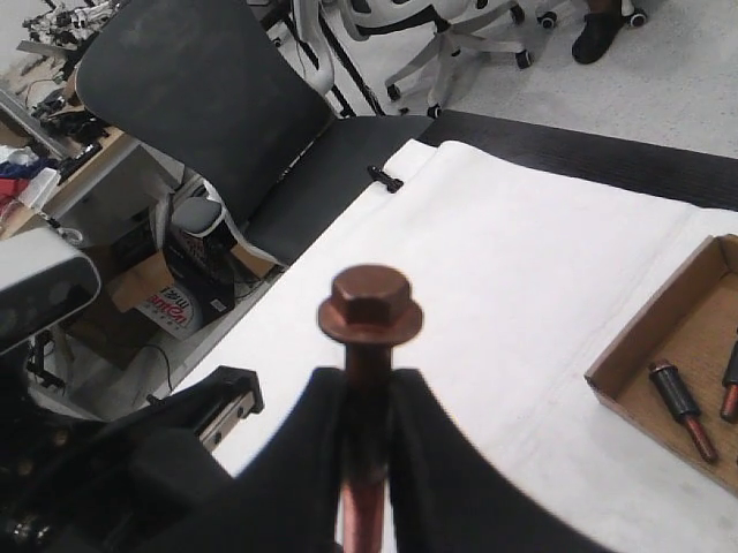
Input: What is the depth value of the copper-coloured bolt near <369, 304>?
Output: Its depth is about 98 mm.
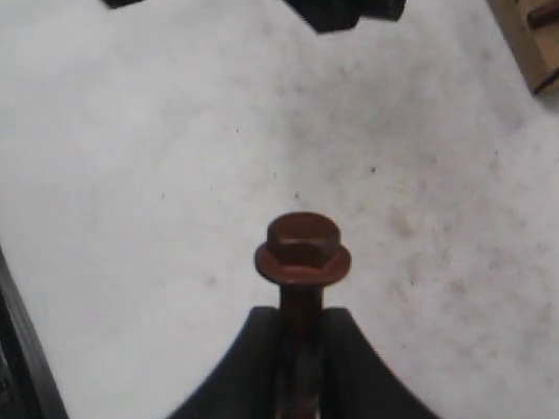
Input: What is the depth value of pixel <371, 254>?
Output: Its depth is about 339 mm.
